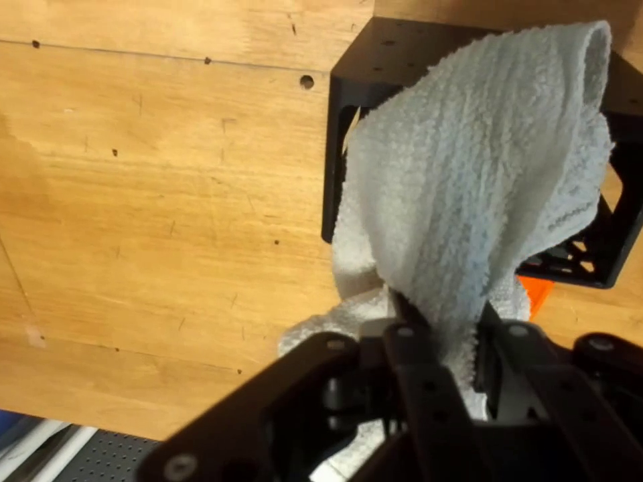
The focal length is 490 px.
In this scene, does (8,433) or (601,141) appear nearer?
(601,141)

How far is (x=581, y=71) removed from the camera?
13.2 cm

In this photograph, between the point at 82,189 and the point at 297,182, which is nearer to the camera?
the point at 297,182

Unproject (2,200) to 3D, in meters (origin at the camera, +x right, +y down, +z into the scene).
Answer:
(-0.281, -0.036, 0.448)

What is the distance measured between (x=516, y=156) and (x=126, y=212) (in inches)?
14.34

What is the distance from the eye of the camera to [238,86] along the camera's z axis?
34.3 centimetres

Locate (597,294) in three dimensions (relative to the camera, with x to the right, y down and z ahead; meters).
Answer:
(0.212, 0.041, 0.368)

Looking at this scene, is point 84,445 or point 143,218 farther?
point 84,445

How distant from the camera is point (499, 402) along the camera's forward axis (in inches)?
4.77

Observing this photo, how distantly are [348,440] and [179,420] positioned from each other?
50.8cm

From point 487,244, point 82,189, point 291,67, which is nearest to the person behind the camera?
point 487,244

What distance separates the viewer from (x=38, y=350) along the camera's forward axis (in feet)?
1.834

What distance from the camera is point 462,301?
5.34 inches

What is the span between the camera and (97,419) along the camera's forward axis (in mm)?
610

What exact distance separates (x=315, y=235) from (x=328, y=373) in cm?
28.8

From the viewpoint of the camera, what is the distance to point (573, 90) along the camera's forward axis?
13.2 centimetres

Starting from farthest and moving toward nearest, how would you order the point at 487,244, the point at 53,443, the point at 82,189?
1. the point at 53,443
2. the point at 82,189
3. the point at 487,244

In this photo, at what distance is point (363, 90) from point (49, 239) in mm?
382

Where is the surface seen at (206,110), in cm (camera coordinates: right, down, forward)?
(-8.2, -9.4, 35.8)

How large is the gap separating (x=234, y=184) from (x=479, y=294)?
0.281m

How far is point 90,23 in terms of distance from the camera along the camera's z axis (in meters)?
0.342

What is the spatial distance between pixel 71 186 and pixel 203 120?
14.3cm

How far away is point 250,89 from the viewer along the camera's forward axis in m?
0.342
